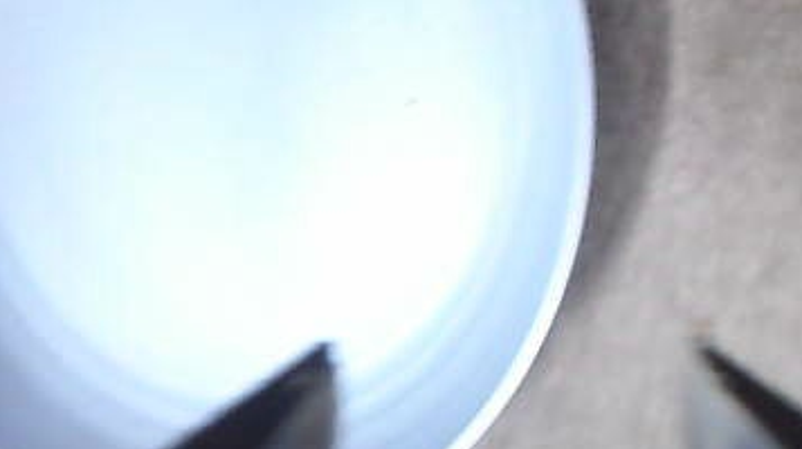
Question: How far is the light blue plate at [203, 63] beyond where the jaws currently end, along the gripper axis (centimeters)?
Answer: Along where the gripper points, the separation between its tips and the light blue plate at [203, 63] is 13.4 centimeters.

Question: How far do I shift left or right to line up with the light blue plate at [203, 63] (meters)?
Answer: Seen from the wrist camera, the light blue plate at [203, 63] is offset from the fingertips by 0.075 meters left.

